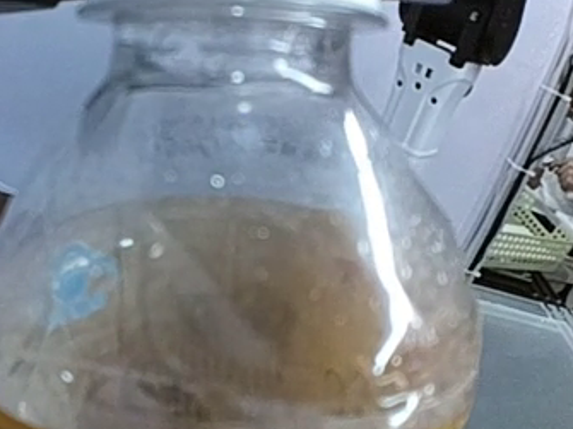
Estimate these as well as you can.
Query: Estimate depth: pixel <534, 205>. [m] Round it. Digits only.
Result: 1.15
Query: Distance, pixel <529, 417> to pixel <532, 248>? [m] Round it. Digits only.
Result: 0.47
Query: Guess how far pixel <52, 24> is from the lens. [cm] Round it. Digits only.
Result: 63
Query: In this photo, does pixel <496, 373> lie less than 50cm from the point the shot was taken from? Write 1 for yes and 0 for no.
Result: 0
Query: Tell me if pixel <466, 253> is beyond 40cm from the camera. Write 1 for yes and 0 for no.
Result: 1
